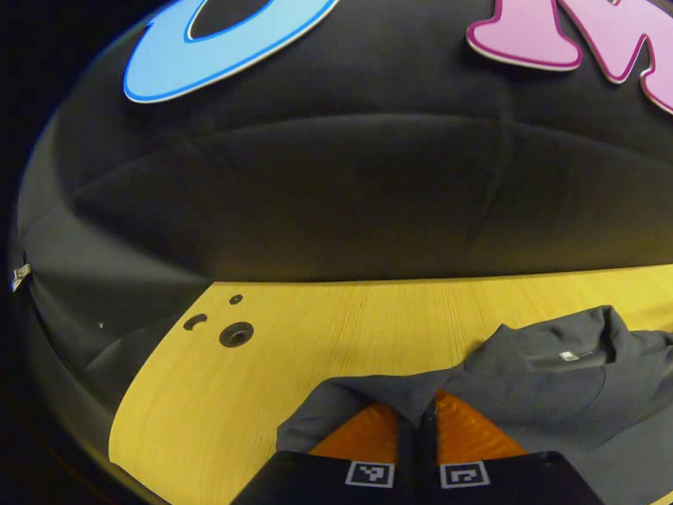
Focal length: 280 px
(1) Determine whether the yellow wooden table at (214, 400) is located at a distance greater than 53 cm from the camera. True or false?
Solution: False
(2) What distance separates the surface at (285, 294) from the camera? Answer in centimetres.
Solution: 41.9 cm
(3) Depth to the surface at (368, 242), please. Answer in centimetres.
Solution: 33.9 cm
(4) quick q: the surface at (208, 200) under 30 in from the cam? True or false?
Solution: True
